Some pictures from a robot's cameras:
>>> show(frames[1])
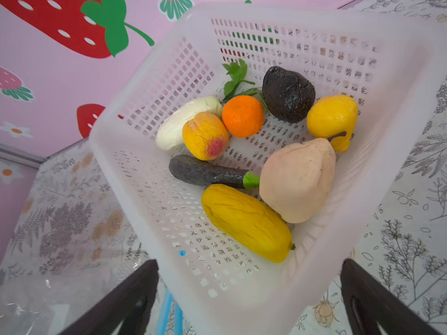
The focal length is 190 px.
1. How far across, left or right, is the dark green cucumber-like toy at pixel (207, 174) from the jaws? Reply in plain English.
Roughly 5.4 centimeters to the left for the dark green cucumber-like toy at pixel (207, 174).
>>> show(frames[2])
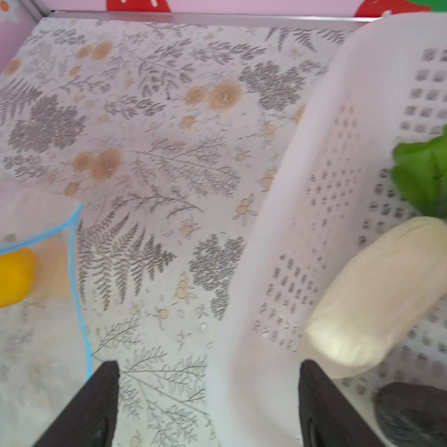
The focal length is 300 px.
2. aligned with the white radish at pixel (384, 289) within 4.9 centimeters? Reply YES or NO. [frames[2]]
NO
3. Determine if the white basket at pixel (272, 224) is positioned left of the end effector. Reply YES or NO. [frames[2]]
NO
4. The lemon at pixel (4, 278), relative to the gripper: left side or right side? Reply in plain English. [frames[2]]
From what I can see, left.
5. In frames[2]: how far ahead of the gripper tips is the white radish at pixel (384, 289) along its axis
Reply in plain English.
8.6 centimeters.
